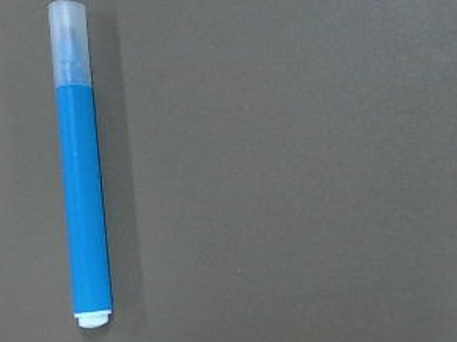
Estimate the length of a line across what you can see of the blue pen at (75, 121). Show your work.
True span ≈ 13.5 cm
Endpoints: (65, 0), (94, 326)
Apparent span = √((94 − 65)² + (326 − 0)²) = 327 px
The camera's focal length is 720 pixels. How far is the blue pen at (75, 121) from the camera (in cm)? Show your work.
Distance from the camera = focal length × true span / apparent span = 720 × 13.5 / 327 = 29.7 cm
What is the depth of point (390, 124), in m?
0.283
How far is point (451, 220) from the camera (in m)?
0.276
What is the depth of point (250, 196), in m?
0.292
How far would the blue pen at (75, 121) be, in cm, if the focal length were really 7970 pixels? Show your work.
Distance from the camera = focal length × true span / apparent span = 7970 × 13.5 / 327 = 329.0 cm
